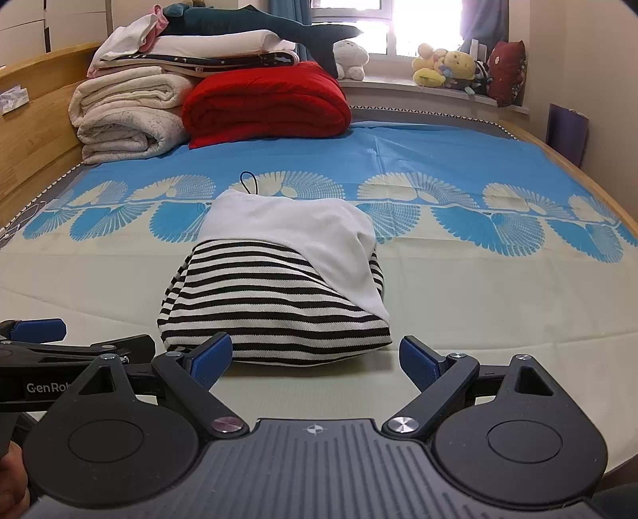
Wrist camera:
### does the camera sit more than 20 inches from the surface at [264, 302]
No.

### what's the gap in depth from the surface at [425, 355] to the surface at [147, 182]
Approx. 24.9 inches.

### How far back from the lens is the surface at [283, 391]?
Approx. 11.4 inches.

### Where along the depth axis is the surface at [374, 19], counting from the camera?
Approx. 61.4 inches.

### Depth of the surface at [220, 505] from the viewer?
Approx. 1.4 inches.

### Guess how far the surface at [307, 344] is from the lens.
Approx. 11.2 inches.

